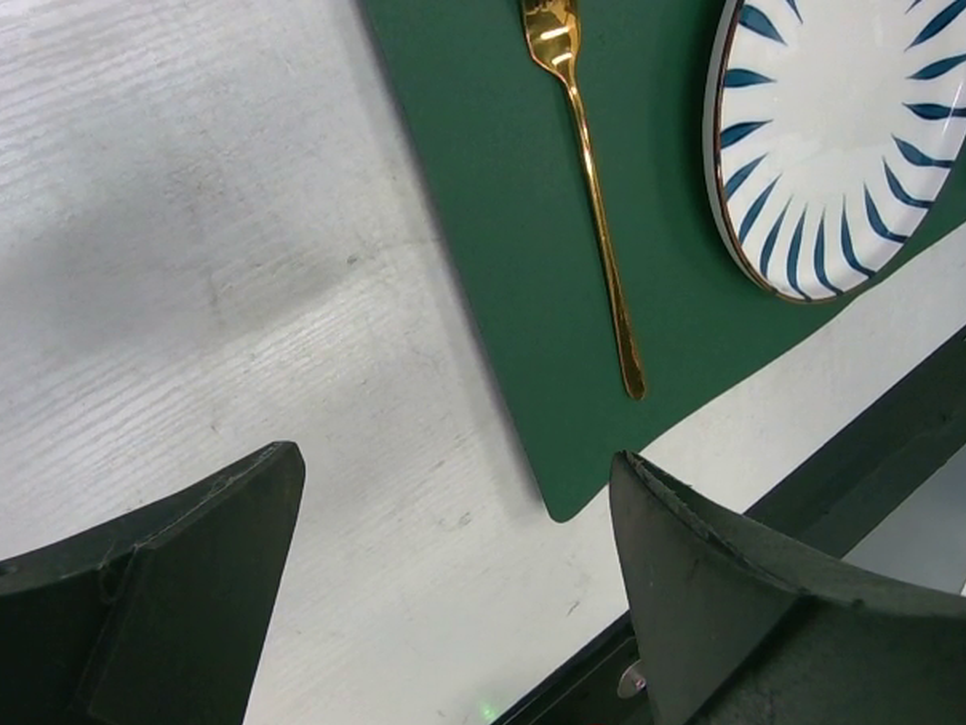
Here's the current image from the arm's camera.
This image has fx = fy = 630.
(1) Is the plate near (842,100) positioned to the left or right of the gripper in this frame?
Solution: right
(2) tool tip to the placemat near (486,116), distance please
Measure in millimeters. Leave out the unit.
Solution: 135
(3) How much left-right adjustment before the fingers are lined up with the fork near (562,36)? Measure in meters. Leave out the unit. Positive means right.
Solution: +0.034
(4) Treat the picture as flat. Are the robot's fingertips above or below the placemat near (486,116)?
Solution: below
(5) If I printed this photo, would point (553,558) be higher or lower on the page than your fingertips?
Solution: lower
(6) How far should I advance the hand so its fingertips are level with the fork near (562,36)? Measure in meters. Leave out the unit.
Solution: 0.159
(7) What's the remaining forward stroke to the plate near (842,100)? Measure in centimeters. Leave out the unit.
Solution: 22.1
